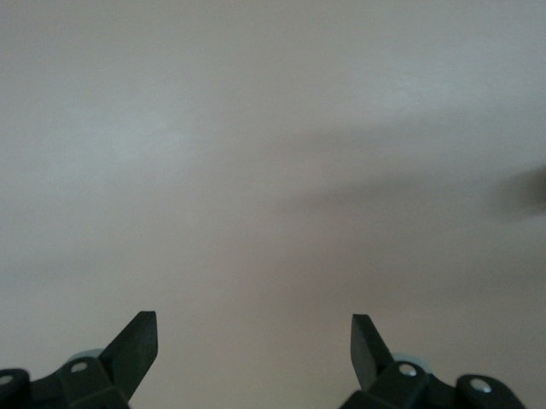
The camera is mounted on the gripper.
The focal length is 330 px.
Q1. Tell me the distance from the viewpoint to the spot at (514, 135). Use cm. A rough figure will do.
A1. The camera is 54cm from the spot at (514, 135).

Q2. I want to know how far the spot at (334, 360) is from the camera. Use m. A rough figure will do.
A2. Close to 0.60m.

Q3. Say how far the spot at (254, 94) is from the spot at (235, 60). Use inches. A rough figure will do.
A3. 2in or so.

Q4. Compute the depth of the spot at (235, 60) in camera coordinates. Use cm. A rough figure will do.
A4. Depth: 48cm.

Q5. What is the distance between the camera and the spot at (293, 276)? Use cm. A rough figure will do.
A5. The spot at (293, 276) sits about 56cm away.

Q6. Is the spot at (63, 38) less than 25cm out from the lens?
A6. no

